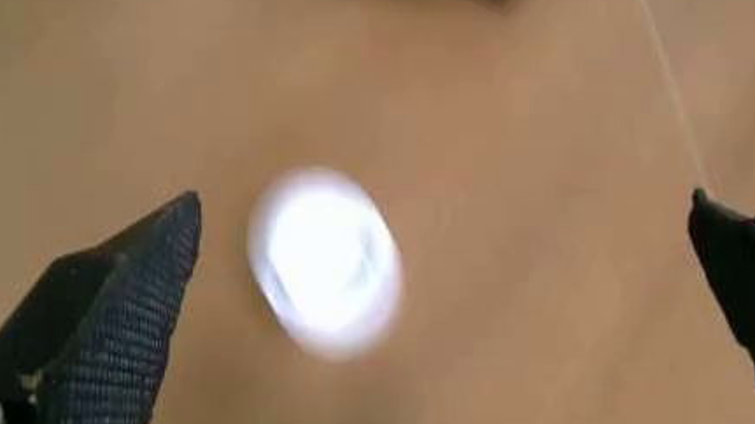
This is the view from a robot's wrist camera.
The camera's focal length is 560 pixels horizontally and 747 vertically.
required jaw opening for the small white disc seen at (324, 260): 3.7 inches
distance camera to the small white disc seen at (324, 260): 15.1 inches
